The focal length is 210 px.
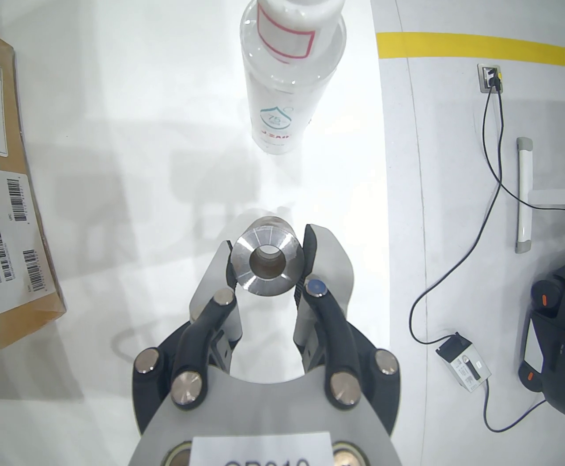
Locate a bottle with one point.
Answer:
(285, 84)

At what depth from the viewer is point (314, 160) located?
18.3 cm

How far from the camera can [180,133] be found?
0.181m

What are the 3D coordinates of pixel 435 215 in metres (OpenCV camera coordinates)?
(0.613, -0.072, 0.793)

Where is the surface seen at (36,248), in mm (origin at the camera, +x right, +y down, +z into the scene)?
(-210, 11, 178)

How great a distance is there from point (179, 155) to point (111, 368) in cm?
21.1

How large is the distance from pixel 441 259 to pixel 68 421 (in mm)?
1067

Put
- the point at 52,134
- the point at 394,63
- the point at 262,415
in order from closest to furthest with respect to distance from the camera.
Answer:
1. the point at 262,415
2. the point at 52,134
3. the point at 394,63

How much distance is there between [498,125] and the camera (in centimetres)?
77.4

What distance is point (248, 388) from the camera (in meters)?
0.064

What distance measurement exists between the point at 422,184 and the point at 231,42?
84.5 cm

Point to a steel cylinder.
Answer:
(246, 264)

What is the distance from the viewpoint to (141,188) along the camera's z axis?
0.185 meters

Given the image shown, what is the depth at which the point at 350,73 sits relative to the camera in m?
0.175

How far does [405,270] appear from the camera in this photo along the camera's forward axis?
812 millimetres

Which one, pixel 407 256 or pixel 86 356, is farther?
pixel 407 256

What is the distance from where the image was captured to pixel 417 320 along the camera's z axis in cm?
84.5

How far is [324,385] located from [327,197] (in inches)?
5.88

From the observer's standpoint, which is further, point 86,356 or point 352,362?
point 86,356
